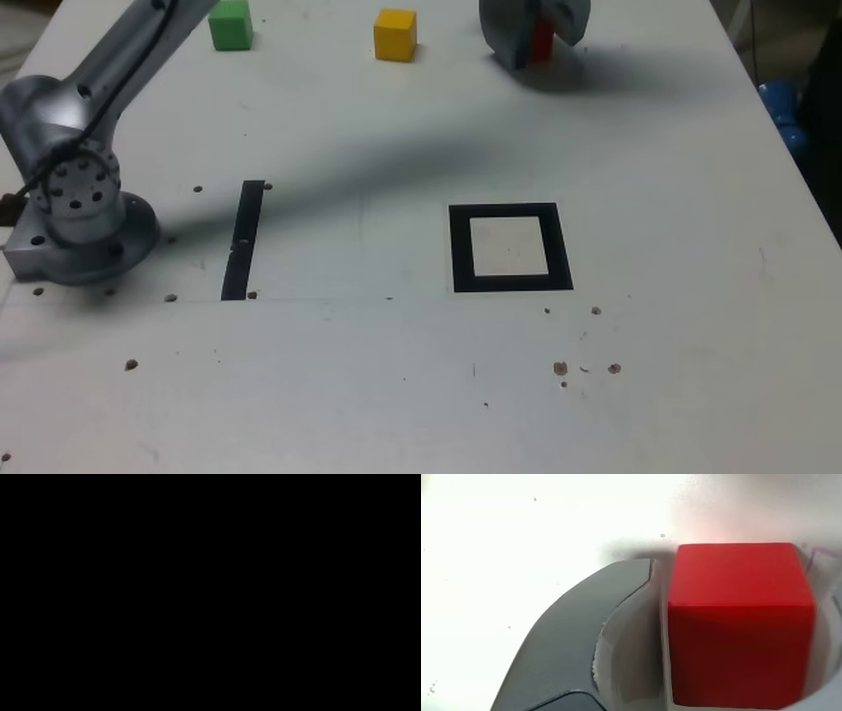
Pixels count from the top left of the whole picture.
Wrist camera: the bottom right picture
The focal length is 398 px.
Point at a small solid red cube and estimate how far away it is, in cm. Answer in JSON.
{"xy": [741, 625], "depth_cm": 10.4}
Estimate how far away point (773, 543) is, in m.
0.133
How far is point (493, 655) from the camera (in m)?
0.182
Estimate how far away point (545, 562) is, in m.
0.150
